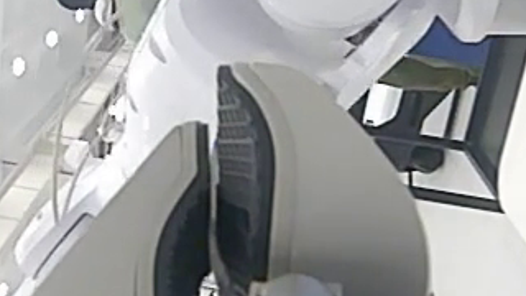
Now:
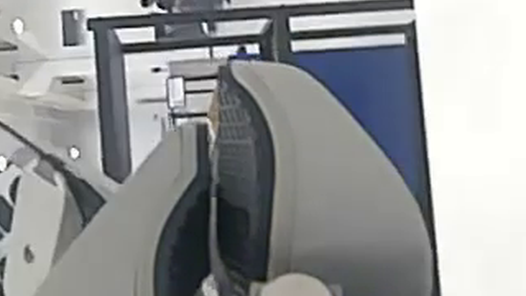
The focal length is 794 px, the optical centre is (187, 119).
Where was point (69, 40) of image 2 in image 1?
out of view
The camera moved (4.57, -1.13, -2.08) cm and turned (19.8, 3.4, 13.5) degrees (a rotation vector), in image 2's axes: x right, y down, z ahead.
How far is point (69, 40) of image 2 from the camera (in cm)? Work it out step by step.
Match in image 1: out of view, so can't triangulate
Estimated depth ≈ 612.8 cm
